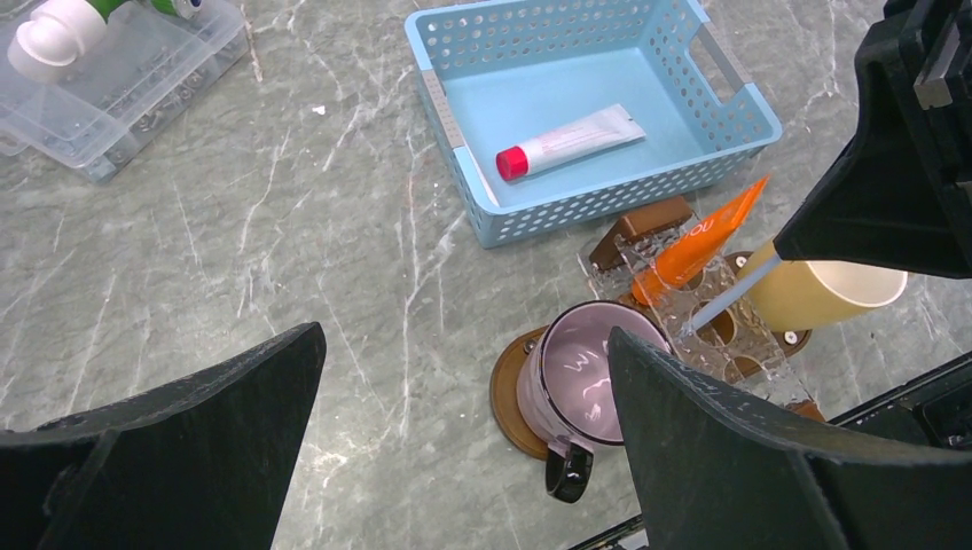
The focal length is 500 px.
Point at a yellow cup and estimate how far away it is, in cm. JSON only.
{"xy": [812, 295], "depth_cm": 34.1}
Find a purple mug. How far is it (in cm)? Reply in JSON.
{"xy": [569, 430], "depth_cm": 28.3}
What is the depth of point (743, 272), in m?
0.41
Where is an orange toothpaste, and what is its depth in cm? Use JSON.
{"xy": [687, 257], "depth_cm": 33.5}
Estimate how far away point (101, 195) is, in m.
0.41
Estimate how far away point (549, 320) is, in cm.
42.9
